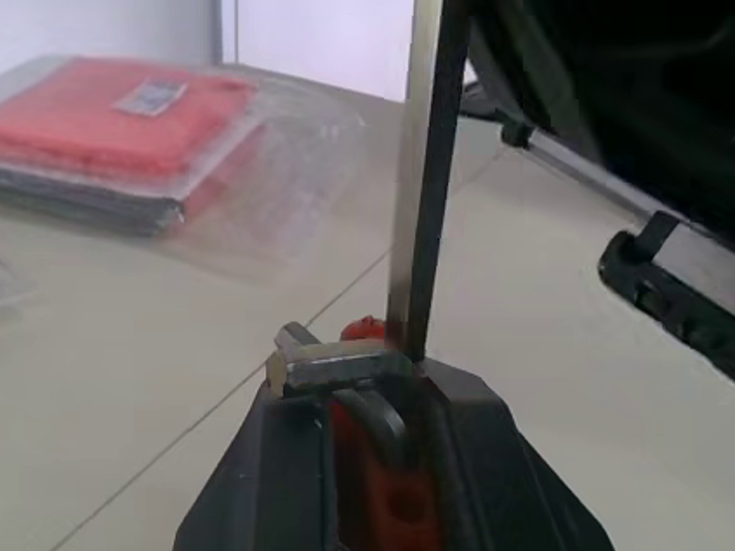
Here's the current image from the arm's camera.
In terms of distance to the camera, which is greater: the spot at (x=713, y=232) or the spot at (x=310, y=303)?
My answer is the spot at (x=310, y=303).

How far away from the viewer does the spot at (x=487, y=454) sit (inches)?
Roughly 3 inches.

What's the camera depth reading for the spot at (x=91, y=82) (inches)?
The spot at (x=91, y=82) sits about 22 inches away.

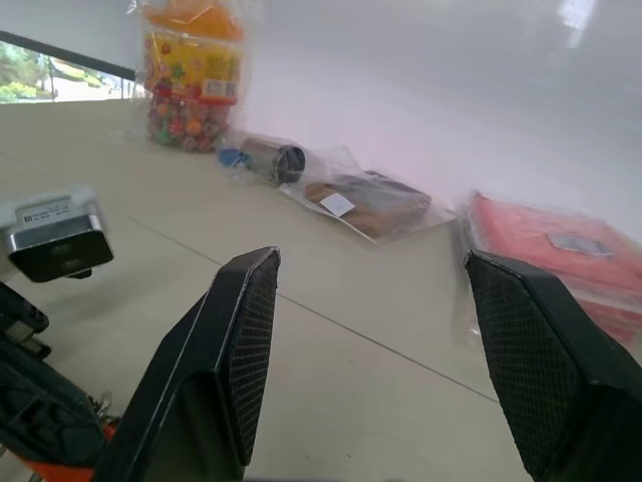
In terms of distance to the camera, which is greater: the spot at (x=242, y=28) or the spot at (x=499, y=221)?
My answer is the spot at (x=242, y=28).

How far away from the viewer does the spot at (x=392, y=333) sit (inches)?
Roughly 13 inches.

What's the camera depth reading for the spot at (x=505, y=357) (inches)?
The spot at (x=505, y=357) sits about 3 inches away.

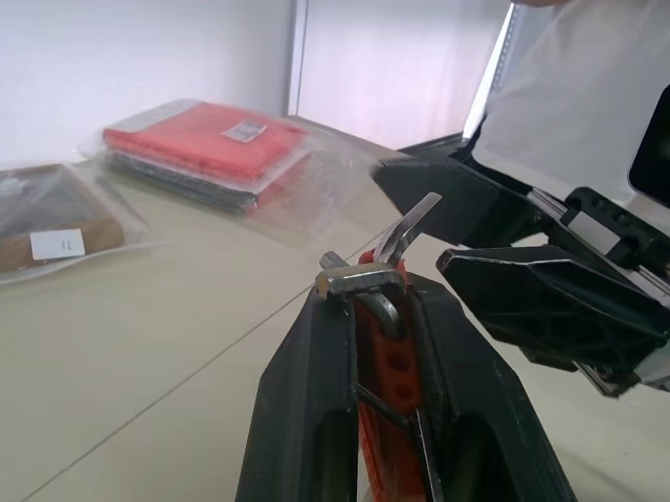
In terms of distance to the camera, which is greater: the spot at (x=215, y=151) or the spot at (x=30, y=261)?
My answer is the spot at (x=215, y=151).

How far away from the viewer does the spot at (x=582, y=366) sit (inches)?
Roughly 5 inches.

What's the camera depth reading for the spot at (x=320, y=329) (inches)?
The spot at (x=320, y=329) sits about 3 inches away.

